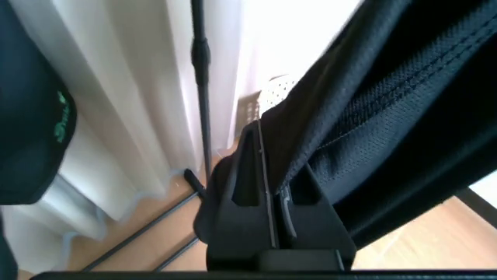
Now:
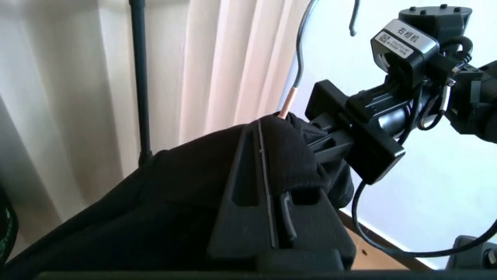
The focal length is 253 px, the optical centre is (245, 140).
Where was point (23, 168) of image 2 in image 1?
[72, 48]
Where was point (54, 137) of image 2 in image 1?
[100, 12]
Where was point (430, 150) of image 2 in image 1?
out of view
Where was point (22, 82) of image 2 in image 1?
out of view
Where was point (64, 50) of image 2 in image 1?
out of view
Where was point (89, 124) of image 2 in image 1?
[139, 0]
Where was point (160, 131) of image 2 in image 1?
[224, 23]
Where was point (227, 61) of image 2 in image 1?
out of view
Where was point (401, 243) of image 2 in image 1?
out of view
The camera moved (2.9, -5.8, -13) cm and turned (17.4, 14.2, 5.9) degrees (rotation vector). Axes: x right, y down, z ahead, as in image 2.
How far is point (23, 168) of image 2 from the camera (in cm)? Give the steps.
Same point in image 1: (72, 48)
Lens distortion: small
With the camera's turn undone = (72, 48) rotated by (-17.4, -14.2, -5.9) degrees = (-33, 142)
Shift in x = -33 - 23 = -56 px
Pixels from centre = -33 - 245 = -278 px
Depth = (focal length × move right - pixels from centre × move ahead) / shift = (253 × 2.9 - (-278) × (-13)) / (-56) = (733.7 - 3614) / (-56) = -2880.3 / (-56) = 51.4 cm
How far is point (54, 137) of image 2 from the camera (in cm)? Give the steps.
Same point in image 1: (100, 12)
Lens distortion: small
With the camera's turn undone = (100, 12) rotated by (-17.4, -14.2, -5.9) degrees = (12, 103)
Shift in x = 12 - 54 = -42 px
Pixels from centre = 12 - 245 = -233 px
Depth = (focal length × move right - pixels from centre × move ahead) / shift = (253 × 2.9 - (-233) × (-13)) / (-42) = (733.7 - 3029) / (-42) = -2295.3 / (-42) = 54.7 cm
